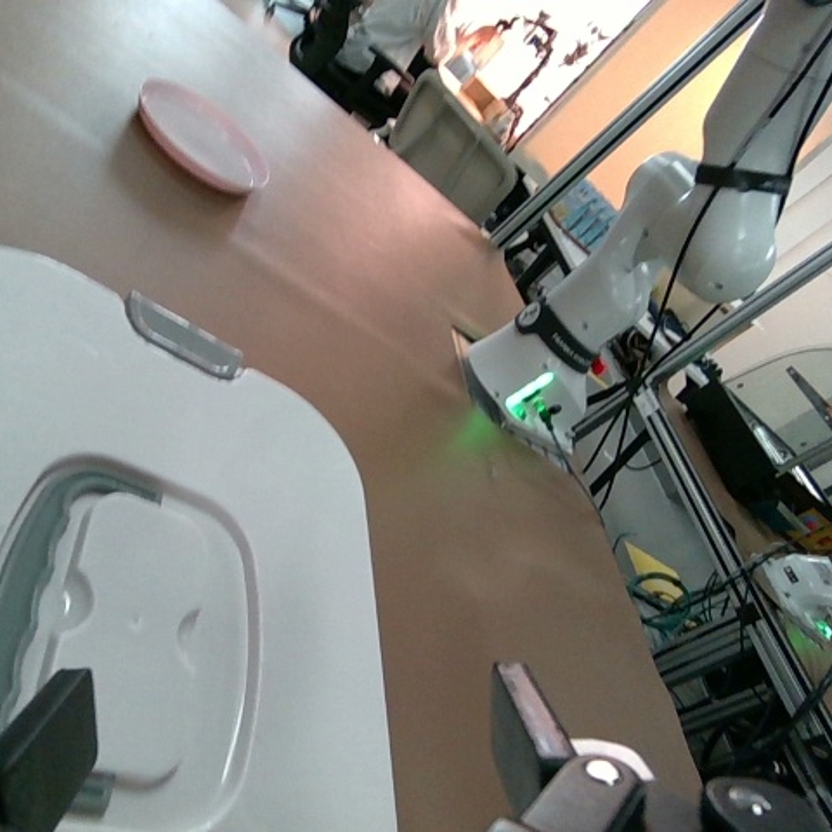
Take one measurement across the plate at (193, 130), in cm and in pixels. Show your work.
Actual size: about 17.8 cm
Edge pixels: (146, 82), (254, 190)
Size in pixels = sqrt((254 - 146)^2 + (190 - 82)^2) = 153 px
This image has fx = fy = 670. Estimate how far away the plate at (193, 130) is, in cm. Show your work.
Distance = focal length * actual size / size in pixels = 670 * 17.8 / 153 = 77.9 cm
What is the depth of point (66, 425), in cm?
25.1
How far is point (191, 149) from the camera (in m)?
0.802
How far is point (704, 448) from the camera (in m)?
1.842
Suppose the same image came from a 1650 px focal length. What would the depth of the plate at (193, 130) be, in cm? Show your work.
Distance = focal length * actual size / size in pixels = 1650 * 17.8 / 153 = 192.0 cm
